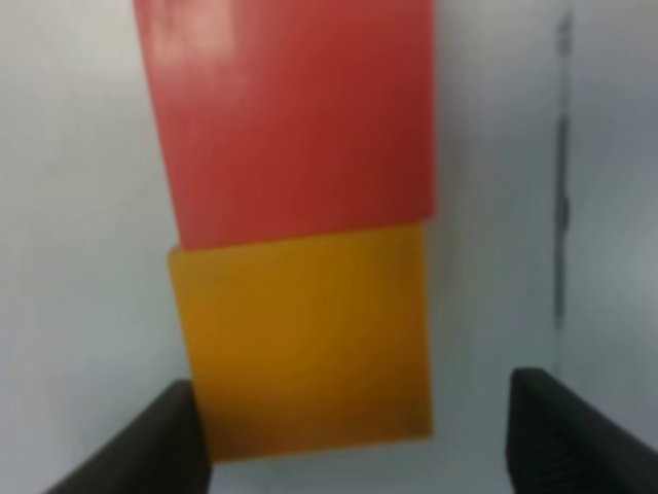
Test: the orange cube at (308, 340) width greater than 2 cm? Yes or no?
yes
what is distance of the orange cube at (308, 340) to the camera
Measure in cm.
9.8
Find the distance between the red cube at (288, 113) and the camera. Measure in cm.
8.9
